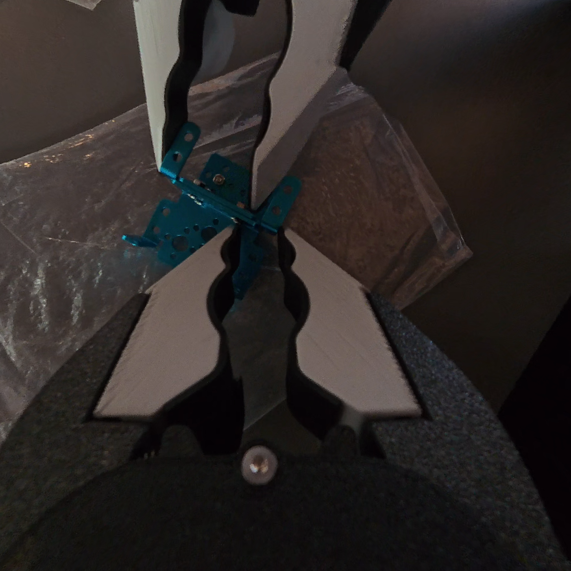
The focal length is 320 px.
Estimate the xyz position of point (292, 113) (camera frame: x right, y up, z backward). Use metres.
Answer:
(0.002, 0.063, -0.110)

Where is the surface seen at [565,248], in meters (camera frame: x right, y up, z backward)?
(0.160, 0.024, -0.194)

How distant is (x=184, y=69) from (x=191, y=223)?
65 mm

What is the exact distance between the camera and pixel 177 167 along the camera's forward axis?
0.425ft

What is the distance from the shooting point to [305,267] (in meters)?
0.107

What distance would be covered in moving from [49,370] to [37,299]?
0.033 m

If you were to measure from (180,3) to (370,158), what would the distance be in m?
0.124

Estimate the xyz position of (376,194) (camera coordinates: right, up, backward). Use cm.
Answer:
(5.1, 5.4, -18.2)

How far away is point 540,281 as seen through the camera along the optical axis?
0.187 m

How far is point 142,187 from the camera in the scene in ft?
0.523

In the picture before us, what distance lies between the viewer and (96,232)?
5.94 inches

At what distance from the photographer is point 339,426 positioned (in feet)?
0.209

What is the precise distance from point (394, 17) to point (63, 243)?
0.262m

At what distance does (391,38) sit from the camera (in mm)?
211

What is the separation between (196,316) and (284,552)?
54 millimetres

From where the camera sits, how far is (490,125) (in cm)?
20.6

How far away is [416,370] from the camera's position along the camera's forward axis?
76mm
